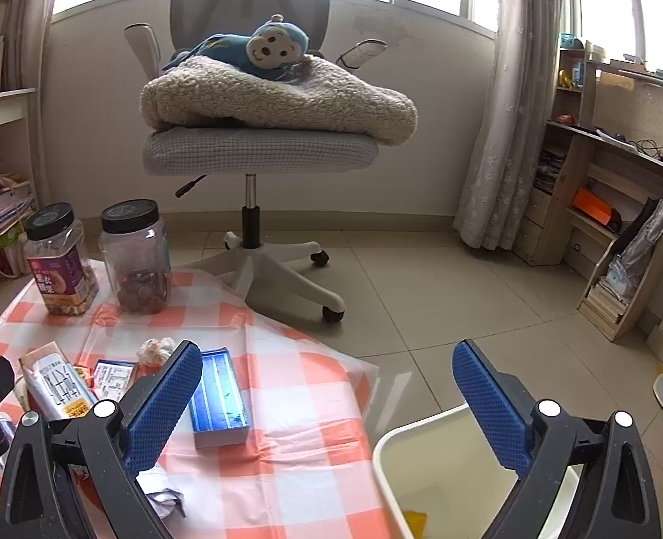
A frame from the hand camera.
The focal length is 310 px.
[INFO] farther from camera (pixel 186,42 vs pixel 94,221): pixel 94,221
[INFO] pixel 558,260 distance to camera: 136.1 cm
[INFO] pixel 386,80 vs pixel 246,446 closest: pixel 246,446
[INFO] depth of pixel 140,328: 38.8 cm
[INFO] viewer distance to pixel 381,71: 109.5 cm
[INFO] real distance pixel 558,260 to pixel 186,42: 191.1 cm
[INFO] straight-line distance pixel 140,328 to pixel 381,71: 125.8 cm
